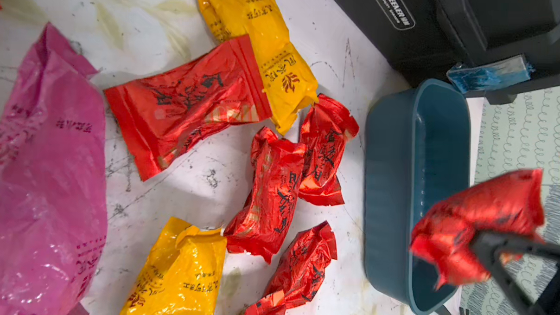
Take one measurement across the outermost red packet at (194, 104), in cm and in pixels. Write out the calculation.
Physical span ≈ 9.1 cm
Edges: (123, 135), (260, 77)
Apparent span = √((260 - 123)² + (135 - 77)²) = 149 px
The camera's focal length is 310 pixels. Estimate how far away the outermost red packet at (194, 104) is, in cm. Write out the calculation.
Depth = focal length · physical span / apparent span = 310 · 9.1 / 149 = 18.9 cm
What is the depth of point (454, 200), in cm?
21.9
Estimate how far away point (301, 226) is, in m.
0.30
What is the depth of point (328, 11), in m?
0.32
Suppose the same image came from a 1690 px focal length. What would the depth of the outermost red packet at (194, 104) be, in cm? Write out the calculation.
Depth = focal length · physical span / apparent span = 1690 · 9.1 / 149 = 103.2 cm
